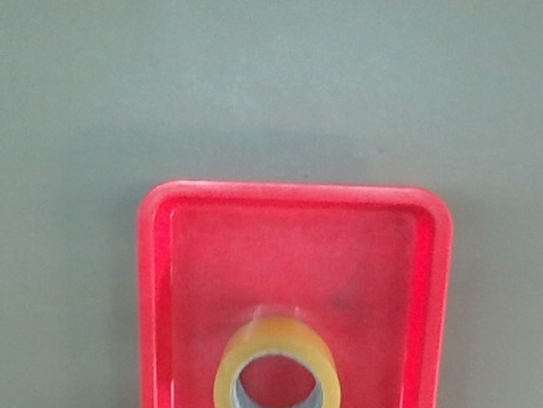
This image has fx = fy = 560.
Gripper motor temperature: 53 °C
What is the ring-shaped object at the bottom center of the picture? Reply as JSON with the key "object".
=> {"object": "roll of tape"}
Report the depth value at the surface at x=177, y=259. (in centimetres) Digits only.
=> 50.7
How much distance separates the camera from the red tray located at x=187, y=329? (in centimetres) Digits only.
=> 51.5
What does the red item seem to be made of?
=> Plastic
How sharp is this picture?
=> The picture is rather soft and grainy, with little fine detail.
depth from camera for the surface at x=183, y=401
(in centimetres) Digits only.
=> 52.4
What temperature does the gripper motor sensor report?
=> 53 °C
